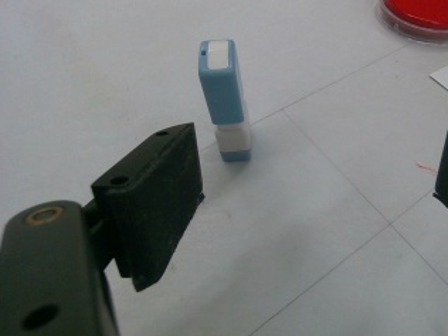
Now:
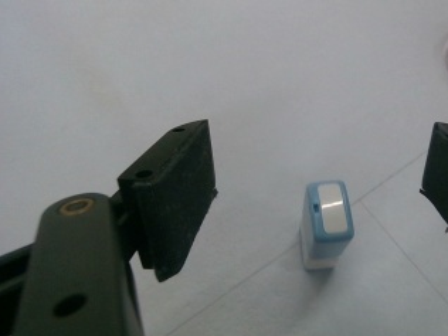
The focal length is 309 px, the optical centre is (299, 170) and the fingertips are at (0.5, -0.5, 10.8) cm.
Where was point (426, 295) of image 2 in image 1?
[335, 180]
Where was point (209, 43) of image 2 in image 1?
out of view
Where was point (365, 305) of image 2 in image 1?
[276, 188]
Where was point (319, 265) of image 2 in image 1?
[234, 148]
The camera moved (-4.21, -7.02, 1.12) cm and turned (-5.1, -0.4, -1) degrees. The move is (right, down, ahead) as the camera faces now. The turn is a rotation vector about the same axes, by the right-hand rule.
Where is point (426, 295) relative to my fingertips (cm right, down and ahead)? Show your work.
Match in image 1: (335, 180)
Lens distortion: small
With the camera's turn undone = (335, 180) rotated by (5.1, 0.4, 1) degrees = (337, 153)
Disparity in y = 153 - 295 = -142 px
Pixels from centre = 153 - 170 = -17 px
Depth = (focal length × move down - pixels from centre × move ahead) / disparity = (309 × (-7.02) - (-17) × 1.12) / (-142) = (-2169.18 - (-19.04)) / (-142) = -2150.14 / (-142) = 15.1 cm
Right of the camera = (x - centre x) × depth / focal length = (426 - 299) × 15.1 / 309 = 6.2 cm
Down from the camera = (y - centre y) × depth / focal length = (295 - 170) × 15.1 / 309 = 6.1 cm
Offset = (right, down, depth) - fingertips = (6.2, 6.1, 15.1) - (0.5, -0.5, 10.8) = (5.7, 6.6, 4.3) cm
Would the fingertips close on that exact spot? no
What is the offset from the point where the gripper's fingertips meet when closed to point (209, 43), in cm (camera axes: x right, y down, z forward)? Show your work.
Match in image 1: out of view, so can't triangulate
Estimated depth ≈ 22.7 cm
Right of the camera = (x - centre x) × depth / focal length = (209 - 299) × 22.7 / 309 = -6.6 cm
Down from the camera = (y - centre y) × depth / focal length = (43 - 170) × 22.7 / 309 = -9.3 cm
Offset = (right, down, depth) - fingertips = (-6.6, -9.3, 22.7) - (0.5, -0.5, 10.8) = (-7.1, -8.8, 11.9) cm
Would the fingertips close on that exact spot? no
